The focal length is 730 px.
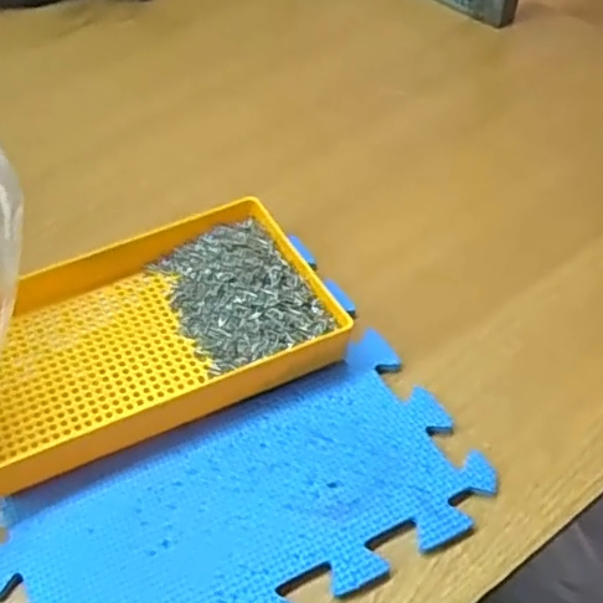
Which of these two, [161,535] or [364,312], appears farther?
[364,312]

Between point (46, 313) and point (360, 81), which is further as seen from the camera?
point (360, 81)

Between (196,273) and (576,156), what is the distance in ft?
1.247

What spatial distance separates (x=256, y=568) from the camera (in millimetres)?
387

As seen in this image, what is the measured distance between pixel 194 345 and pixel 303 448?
104 millimetres

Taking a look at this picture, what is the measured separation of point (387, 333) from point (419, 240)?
119mm

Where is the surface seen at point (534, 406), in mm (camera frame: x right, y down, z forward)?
(146, 69, 481)

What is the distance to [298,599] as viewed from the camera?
1.258 ft

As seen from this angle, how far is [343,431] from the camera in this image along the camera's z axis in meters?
0.452

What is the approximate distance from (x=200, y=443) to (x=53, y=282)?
0.168 meters

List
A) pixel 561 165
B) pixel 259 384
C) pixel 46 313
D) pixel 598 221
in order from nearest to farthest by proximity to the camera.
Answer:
pixel 259 384
pixel 46 313
pixel 598 221
pixel 561 165

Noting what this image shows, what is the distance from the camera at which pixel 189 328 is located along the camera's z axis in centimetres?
49.2

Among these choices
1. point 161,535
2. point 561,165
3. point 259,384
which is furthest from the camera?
point 561,165

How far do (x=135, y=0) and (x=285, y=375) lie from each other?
1.884 ft

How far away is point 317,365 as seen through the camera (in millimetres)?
465

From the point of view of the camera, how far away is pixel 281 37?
0.799 metres

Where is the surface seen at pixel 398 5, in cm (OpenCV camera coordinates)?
(9.9, -31.3, 83.0)

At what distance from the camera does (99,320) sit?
501mm

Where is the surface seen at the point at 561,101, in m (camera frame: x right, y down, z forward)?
(0.245, -0.188, 0.756)

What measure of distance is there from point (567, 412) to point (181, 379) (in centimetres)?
24.6

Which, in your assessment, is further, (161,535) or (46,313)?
(46,313)

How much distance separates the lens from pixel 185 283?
1.701 feet

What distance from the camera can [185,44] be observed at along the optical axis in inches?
30.93
